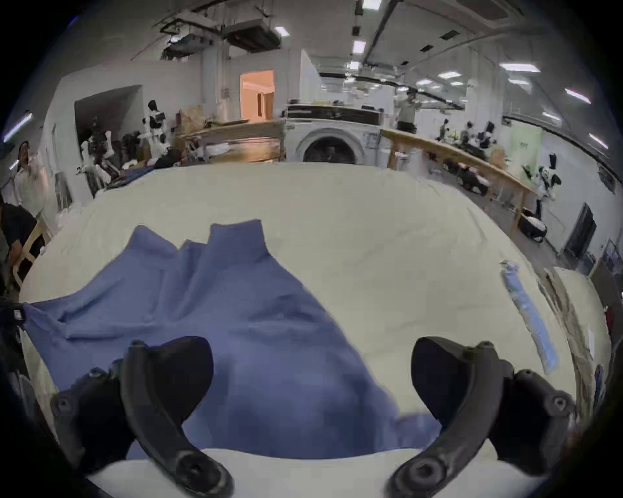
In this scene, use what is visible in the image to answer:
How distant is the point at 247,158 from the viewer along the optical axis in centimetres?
135.6

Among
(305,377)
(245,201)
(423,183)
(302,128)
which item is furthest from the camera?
(302,128)

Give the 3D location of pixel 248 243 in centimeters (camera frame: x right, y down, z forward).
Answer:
(-8.9, -0.7, 25.4)

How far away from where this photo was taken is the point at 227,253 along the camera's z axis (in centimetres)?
24.2

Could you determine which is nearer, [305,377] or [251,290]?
[305,377]

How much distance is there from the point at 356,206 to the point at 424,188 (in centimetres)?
36.0

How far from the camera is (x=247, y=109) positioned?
4.73 metres

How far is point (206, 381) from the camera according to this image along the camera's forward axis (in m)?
0.07

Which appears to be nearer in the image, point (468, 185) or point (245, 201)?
point (245, 201)

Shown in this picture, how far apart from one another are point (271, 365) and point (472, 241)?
490 mm

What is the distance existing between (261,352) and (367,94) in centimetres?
788.7

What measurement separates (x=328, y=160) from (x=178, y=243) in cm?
108.0

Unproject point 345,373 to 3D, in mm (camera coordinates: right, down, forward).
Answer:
(29, 110, 137)

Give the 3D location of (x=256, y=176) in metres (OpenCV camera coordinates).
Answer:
(-0.184, -0.244, 0.579)

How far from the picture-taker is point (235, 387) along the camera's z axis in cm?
13.0

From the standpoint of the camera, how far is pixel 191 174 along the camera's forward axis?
2.129 feet

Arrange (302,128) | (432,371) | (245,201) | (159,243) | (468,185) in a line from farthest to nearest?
(468,185) → (302,128) → (245,201) → (159,243) → (432,371)

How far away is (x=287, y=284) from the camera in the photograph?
0.720 feet

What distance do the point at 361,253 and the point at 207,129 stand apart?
1451 mm

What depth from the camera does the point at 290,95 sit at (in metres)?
4.32

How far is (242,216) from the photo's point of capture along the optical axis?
371 mm

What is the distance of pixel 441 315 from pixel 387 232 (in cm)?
19.1

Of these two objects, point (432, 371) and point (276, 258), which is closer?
point (432, 371)
